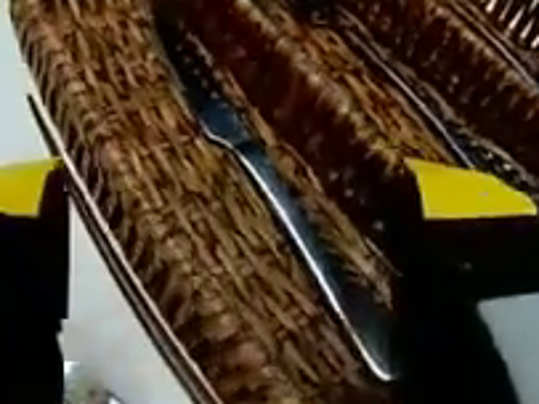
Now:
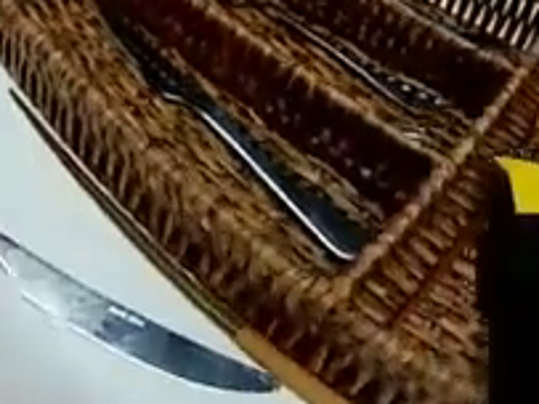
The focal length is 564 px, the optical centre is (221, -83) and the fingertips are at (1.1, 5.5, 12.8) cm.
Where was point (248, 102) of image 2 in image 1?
[308, 159]
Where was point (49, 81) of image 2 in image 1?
[65, 104]
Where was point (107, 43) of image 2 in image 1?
[152, 54]
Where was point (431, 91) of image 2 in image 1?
[518, 165]
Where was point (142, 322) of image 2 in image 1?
out of view
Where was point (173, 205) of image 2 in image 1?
[193, 281]
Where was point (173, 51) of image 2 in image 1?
[230, 76]
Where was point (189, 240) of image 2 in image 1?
[204, 329]
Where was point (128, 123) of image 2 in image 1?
[158, 166]
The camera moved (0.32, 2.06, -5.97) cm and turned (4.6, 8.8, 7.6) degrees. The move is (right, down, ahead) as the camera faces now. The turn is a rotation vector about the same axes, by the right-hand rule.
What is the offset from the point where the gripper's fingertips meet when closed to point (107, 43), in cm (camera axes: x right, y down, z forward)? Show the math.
Match in image 1: (152, 54)
Lens distortion: small
With the camera's turn undone = (152, 54) rotated by (-4.6, -8.8, -7.6) degrees = (82, 122)
Disparity in y = 122 - 43 = 79 px
Pixels from centre = 122 - (-83) = 205 px
Depth = (focal length * move down - pixels from centre * move ahead) / disparity = (564 * 2.06 - 205 * (-5.97)) / 79 = (1161.84 - (-1223.85)) / 79 = 2385.69 / 79 = 30.2 cm
Right of the camera ≈ -6.3 cm
Down from the camera ≈ 7.0 cm
From the fingertips = (right, down, depth) - fingertips = (-6.3, 7.0, 30.2) - (1.1, 5.5, 12.8) = (-7.4, 1.5, 17.4) cm
Would closing now pinch that exact spot? no
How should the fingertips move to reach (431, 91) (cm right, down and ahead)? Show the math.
Match in image 1: (518, 165)
Lens distortion: too large to triangulate
Depth by eye ≈ 28.7 cm
Right of the camera ≈ 11.6 cm
Down from the camera ≈ 9.7 cm
From the fingertips = (right, down, depth) - fingertips = (11.6, 9.7, 28.7) - (1.1, 5.5, 12.8) = (10.5, 4.2, 15.9) cm
Would closing now pinch that exact spot? no
